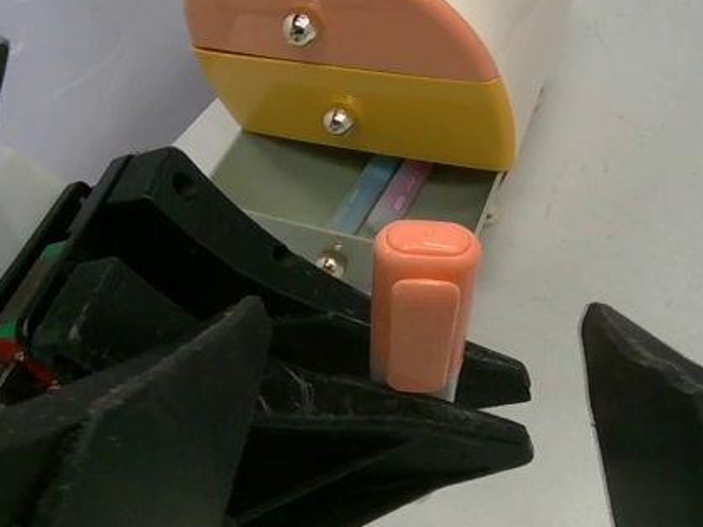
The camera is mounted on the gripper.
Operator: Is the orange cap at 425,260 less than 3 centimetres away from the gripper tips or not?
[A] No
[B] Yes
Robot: [B]
